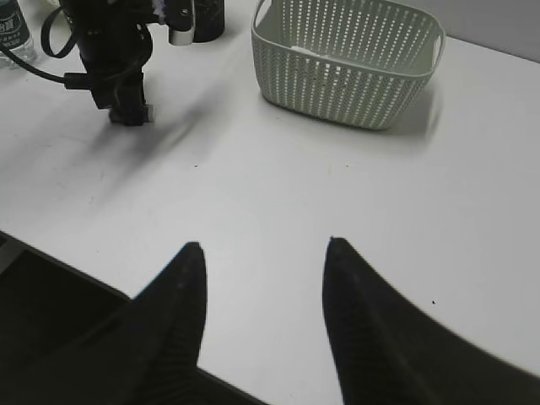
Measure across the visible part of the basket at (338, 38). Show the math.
Real size ≈ 19.1 cm
Opposite edges: (252, 41), (432, 74)
Size in the image = √((432 - 252)² + (74 - 41)²) = 183 px
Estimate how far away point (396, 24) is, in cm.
52.0
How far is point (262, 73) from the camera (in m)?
0.48
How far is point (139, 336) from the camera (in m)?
0.07
